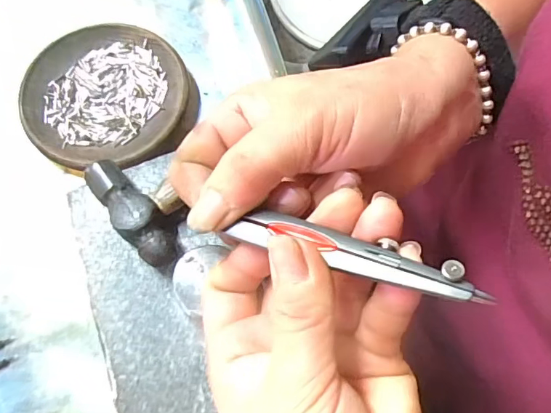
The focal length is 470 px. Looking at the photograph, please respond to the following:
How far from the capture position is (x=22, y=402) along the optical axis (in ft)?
0.916

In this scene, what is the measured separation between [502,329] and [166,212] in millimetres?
198

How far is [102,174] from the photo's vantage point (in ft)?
0.788

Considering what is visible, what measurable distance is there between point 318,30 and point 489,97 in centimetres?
81.7

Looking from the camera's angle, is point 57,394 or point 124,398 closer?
point 124,398

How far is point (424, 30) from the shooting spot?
0.686 feet

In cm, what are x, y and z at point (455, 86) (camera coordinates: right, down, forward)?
(7.4, -4.9, 19.2)

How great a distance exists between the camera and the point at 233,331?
0.591 ft

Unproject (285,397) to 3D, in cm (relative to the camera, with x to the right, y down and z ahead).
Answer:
(0.3, 5.9, 14.5)

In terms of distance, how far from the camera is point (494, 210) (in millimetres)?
249

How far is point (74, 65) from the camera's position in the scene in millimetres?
341

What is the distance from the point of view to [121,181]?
9.39 inches

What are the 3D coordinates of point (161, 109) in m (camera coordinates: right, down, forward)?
(-0.081, -0.069, 0.330)

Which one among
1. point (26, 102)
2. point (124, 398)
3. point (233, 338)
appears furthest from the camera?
point (26, 102)

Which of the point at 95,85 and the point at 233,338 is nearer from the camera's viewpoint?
the point at 233,338

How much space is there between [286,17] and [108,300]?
2.874ft

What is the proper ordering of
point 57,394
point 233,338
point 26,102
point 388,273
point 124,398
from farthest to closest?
point 26,102 → point 57,394 → point 124,398 → point 233,338 → point 388,273

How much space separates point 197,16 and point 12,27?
15.9cm

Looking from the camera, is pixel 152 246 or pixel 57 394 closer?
pixel 152 246

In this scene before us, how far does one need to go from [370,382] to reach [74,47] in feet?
1.003

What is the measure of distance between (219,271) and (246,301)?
16mm

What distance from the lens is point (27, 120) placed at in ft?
1.047

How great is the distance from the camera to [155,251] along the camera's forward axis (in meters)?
0.228
